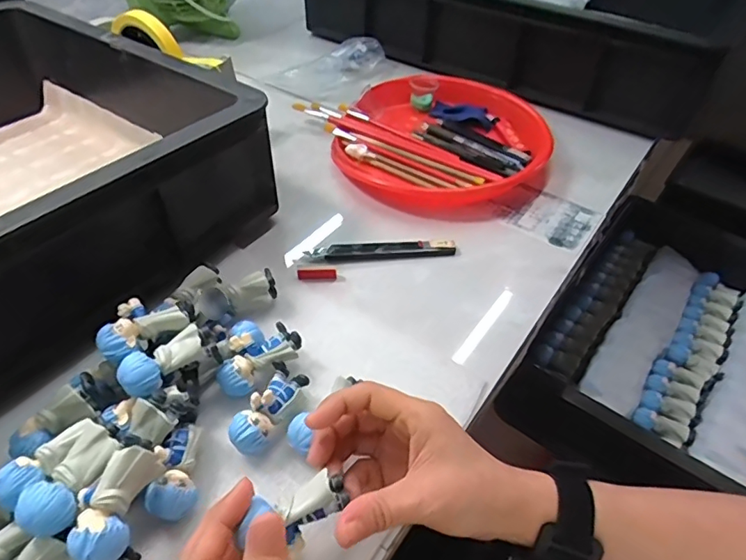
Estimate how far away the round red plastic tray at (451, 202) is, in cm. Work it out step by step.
Opposite edges: (330, 145), (554, 145)
True span across the line of sight ≈ 25.9 cm
Span in pixels = 554 − 330 = 224 px
Focal length ≈ 520 px
Distance = focal length × true span ÷ span in pixels = 520 × 25.9 ÷ 224 = 60.1 cm
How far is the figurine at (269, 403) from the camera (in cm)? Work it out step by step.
Opposite edges: (301, 374), (241, 453)
True span across the line of sight ≈ 6.6 cm
Span in pixels = √((301 − 241)² + (453 − 374)²) = 99 px
Distance = focal length × true span ÷ span in pixels = 520 × 6.6 ÷ 99 = 34.7 cm
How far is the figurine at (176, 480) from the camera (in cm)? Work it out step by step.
Opposite edges: (190, 424), (168, 521)
True span across the line of sight ≈ 6.1 cm
Span in pixels = √((190 − 168)² + (521 − 424)²) = 99 px
Distance = focal length × true span ÷ span in pixels = 520 × 6.1 ÷ 99 = 32.0 cm
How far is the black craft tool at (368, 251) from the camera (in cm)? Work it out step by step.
Opposite edges: (303, 255), (457, 247)
True span across the line of sight ≈ 14.3 cm
Span in pixels = √((457 − 303)² + (255 − 247)²) = 154 px
Distance = focal length × true span ÷ span in pixels = 520 × 14.3 ÷ 154 = 48.3 cm
